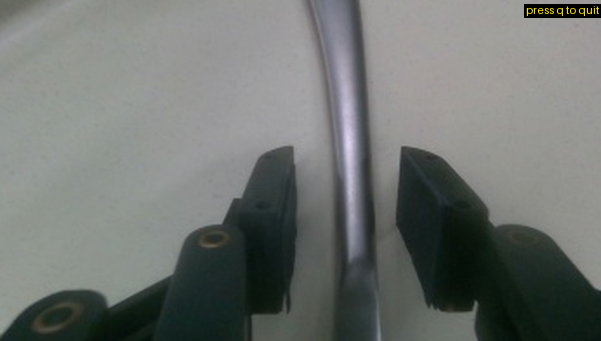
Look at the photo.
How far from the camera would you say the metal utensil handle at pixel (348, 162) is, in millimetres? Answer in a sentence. That's 117 mm.
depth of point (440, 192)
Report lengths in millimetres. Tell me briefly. Estimated at 75 mm.
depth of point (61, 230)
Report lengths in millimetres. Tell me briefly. Around 110 mm.
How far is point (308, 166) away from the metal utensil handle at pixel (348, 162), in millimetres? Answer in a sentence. I get 12 mm.
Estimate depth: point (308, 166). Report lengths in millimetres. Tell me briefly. Around 118 mm.
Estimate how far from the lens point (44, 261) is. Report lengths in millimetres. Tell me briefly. Roughly 108 mm from the viewpoint.
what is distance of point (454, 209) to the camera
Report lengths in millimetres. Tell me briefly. Depth: 71 mm.
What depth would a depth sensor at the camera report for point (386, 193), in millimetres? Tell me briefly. 118 mm or so.
